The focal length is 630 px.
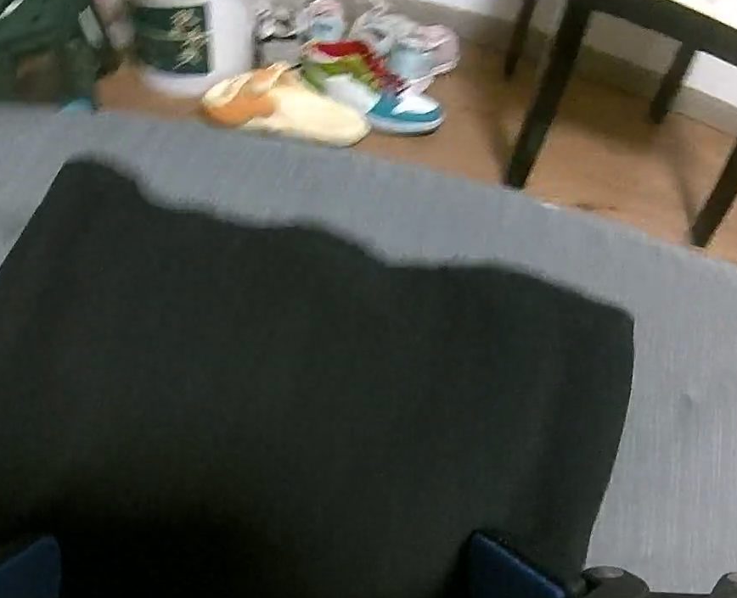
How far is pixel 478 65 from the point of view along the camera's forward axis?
3.894ft

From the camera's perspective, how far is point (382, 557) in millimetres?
121

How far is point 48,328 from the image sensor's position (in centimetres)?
14.2

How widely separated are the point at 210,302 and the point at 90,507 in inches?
2.35

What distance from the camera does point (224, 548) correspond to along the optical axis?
121mm

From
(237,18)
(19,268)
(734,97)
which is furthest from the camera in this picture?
(734,97)

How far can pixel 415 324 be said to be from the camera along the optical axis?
6.25 inches

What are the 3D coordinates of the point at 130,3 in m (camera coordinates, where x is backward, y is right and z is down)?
(-0.877, -0.355, -0.485)

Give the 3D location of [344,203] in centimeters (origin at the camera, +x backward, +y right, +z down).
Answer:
(-20.8, -0.8, -3.2)

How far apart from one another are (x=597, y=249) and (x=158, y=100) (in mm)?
923

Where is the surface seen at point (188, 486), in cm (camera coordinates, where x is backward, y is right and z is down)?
(-12.7, -3.8, 4.0)

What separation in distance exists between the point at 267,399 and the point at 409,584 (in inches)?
2.06

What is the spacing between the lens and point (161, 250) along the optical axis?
0.163 meters

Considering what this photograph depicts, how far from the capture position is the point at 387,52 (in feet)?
3.396

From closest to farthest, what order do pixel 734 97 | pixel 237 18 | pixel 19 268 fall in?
pixel 19 268 < pixel 237 18 < pixel 734 97

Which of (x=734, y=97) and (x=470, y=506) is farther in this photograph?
(x=734, y=97)

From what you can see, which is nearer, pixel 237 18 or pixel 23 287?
pixel 23 287

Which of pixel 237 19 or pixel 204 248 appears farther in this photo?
pixel 237 19

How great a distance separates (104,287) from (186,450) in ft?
0.168

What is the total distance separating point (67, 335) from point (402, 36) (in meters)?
1.042

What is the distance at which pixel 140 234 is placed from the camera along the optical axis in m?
0.165

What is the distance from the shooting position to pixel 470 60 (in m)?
1.198

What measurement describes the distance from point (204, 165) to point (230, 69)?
2.818 ft
